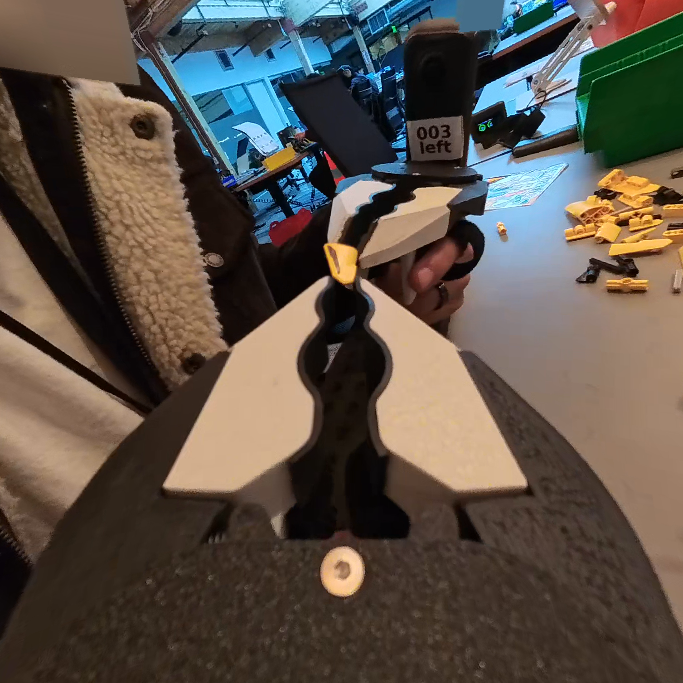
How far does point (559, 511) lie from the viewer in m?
0.061

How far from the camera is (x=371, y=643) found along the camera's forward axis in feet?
0.149

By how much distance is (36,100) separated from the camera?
175 millimetres

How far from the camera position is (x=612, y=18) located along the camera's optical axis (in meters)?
0.715

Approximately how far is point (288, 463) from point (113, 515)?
1.14 inches

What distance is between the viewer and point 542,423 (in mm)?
76

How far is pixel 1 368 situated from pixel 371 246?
176 millimetres

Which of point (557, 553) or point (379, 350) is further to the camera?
point (379, 350)

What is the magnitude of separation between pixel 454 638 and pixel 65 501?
0.204 metres

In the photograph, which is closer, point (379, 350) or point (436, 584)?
point (436, 584)

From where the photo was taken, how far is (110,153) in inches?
7.48

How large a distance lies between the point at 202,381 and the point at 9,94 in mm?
200

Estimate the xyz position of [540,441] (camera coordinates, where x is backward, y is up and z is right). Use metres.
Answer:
(-0.072, -0.019, 0.039)

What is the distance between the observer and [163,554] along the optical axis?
58 mm

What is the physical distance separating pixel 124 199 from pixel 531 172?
1.770 feet

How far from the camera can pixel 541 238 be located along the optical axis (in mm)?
369

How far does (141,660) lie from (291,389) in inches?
1.94

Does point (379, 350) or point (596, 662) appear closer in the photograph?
point (596, 662)

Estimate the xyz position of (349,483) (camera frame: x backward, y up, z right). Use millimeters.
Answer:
(-220, -82, 5)

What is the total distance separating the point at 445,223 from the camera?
0.183 meters

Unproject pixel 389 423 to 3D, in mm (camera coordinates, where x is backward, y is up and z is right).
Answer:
(-77, -17, 10)
